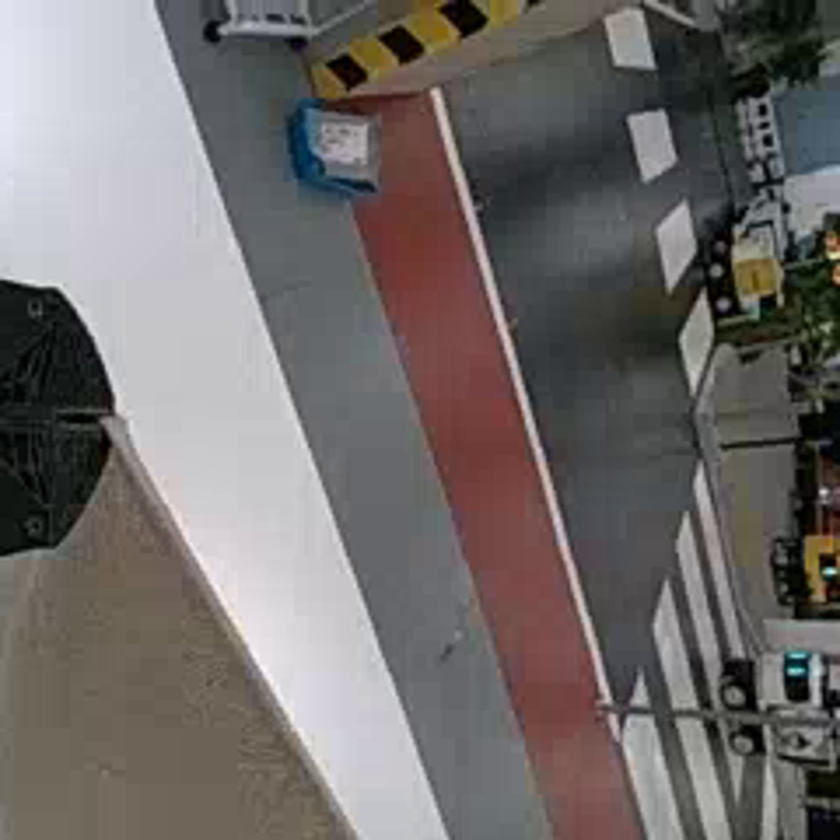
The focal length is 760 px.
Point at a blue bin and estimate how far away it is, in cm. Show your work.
Position in the image: (306, 145)
Endpoints: (334, 113), (334, 190)
Size in the image = 190 - 113 = 77 px
Real size ≈ 20.9 cm
Depth = focal length × real size / size in the image = 760 × 20.9 / 77 = 206.3 cm
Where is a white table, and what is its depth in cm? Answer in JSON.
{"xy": [148, 264], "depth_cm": 55.2}
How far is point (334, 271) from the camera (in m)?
2.191
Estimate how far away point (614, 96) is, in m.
5.792
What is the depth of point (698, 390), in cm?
691.9
